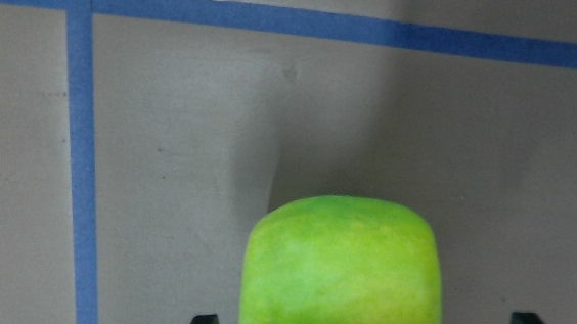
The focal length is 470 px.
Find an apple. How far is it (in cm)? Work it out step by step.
Position in the image: (340, 313)
Opposite edges: (241, 294), (440, 294)
Size in pixels = 440 − 241 = 199 px
Real size ≈ 6.6 cm
Distance from the camera = focal length × real size ÷ size in pixels = 470 × 6.6 ÷ 199 = 15.6 cm
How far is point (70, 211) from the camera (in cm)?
20.6
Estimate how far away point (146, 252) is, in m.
0.212
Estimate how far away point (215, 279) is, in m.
0.216
